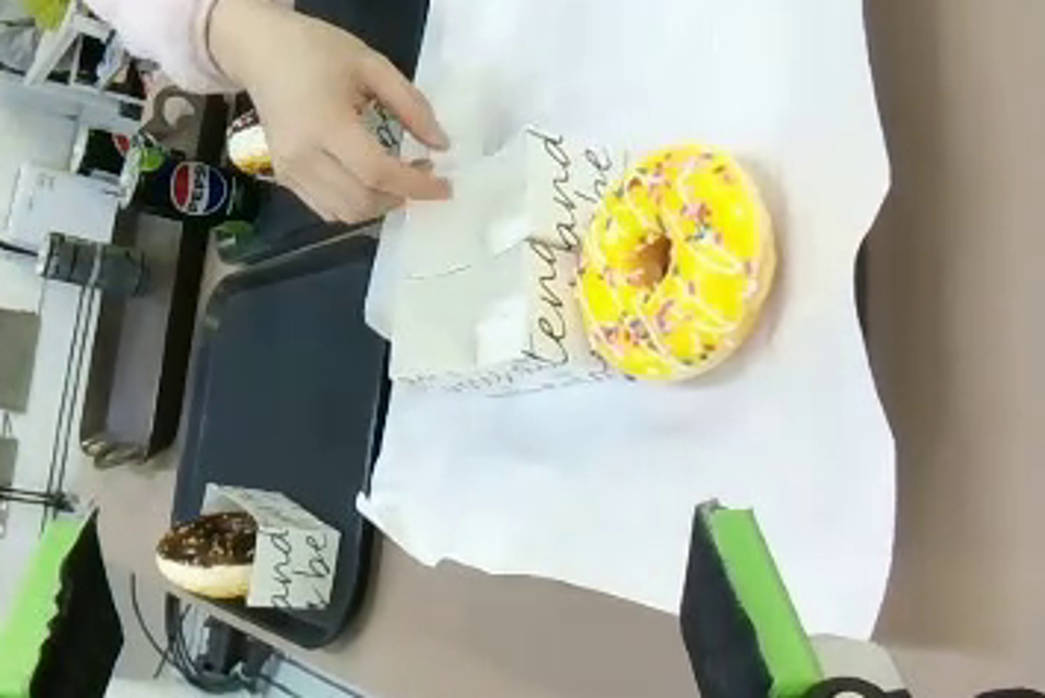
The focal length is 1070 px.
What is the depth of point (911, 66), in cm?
35.3
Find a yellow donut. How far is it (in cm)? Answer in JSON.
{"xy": [675, 248], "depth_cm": 38.4}
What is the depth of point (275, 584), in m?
0.610
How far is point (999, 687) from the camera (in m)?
0.264
